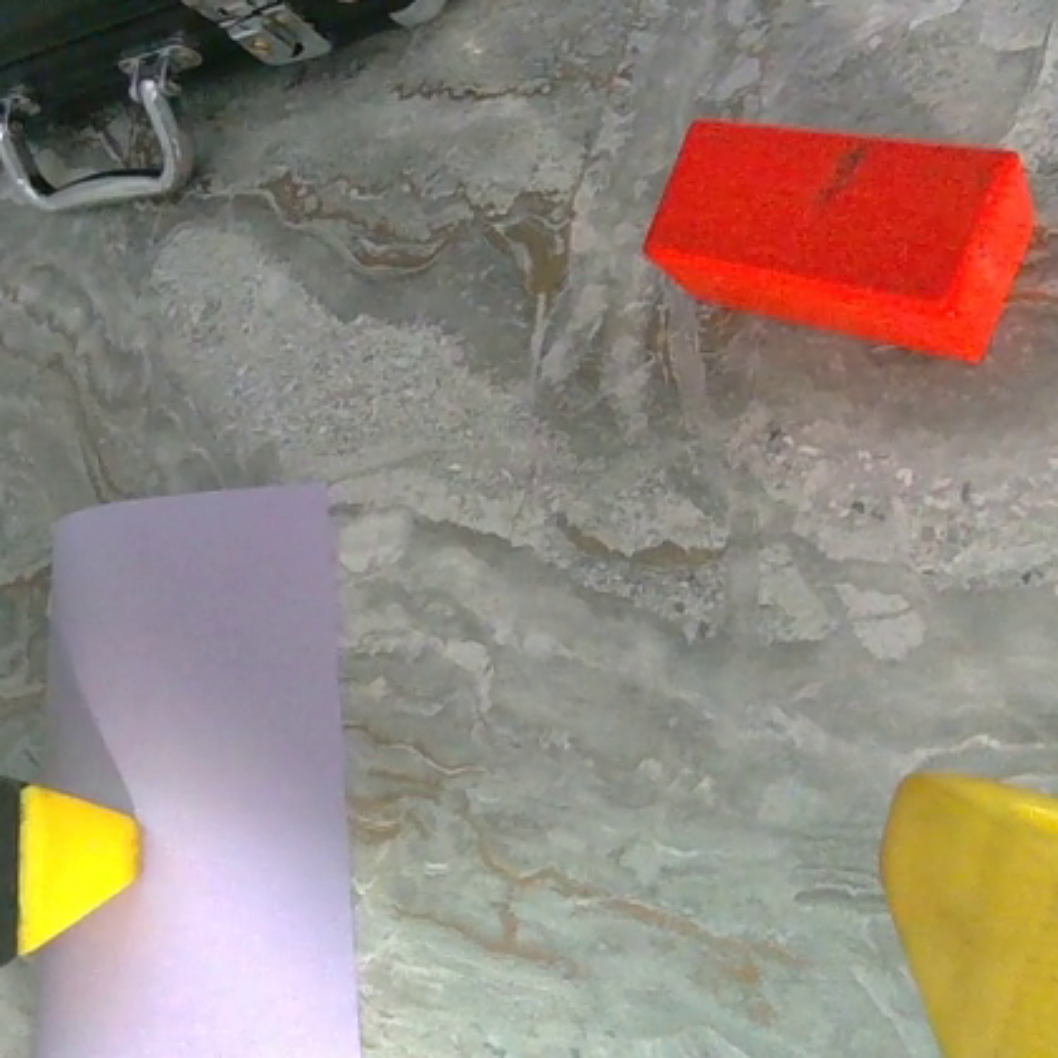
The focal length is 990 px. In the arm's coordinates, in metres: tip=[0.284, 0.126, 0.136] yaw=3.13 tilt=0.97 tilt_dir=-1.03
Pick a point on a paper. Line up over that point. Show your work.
Paper: pixel (202, 759)
Going straight down, the gripper lands at: (808, 811)
Error right in the image ≈ -0.165 m
Error up in the image ≈ 0.015 m
Image right, in the arm's axes = (cos(yaw), sin(yaw)) = (cos(3.13), sin(3.13)) = (-1.000, 0.012)
Image up, in the arm's axes = (-sin(yaw), cos(yaw)) = (-0.012, -1.000)
Move = error right × image right + error up × image up = -0.165 × (-1.000, 0.012) + 0.015 × (-0.012, -1.000) = (0.165, -0.017) m
New position = tip + move = (0.284, 0.126) + (0.165, -0.017) = (0.449, 0.109) m
Length of the move = √(0.165² + (-0.017)²) = 0.166 m
Lined up before the move (within 0.02 m)? 0.166 ≥ 0.02, so no
